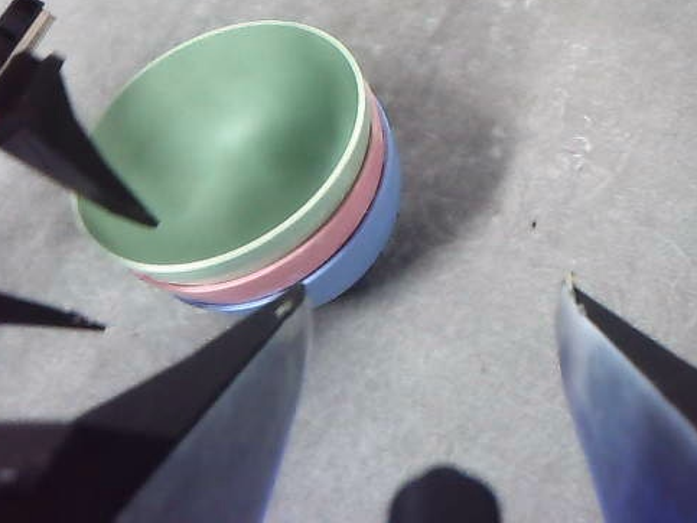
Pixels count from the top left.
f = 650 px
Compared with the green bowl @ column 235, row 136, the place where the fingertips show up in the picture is lower.
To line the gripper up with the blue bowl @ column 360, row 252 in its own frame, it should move 36 mm to the left and 80 mm down.
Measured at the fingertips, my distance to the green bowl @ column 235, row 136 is 284 mm.
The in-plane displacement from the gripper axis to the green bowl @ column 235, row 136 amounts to 117 mm to the left and 47 mm down.
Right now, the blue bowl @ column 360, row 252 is 191 mm from the gripper tips.
